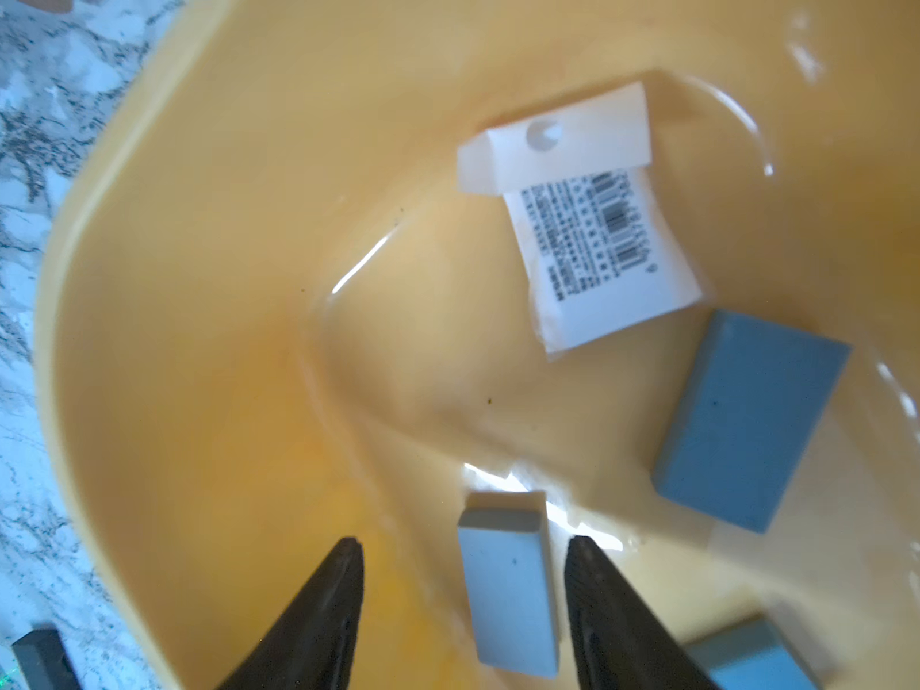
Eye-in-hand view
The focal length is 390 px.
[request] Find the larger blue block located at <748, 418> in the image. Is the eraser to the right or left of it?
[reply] Left.
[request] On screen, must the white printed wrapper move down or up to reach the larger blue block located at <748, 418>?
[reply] Down.
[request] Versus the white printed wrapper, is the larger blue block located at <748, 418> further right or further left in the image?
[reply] Right.
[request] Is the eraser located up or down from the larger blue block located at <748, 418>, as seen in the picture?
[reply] Down.
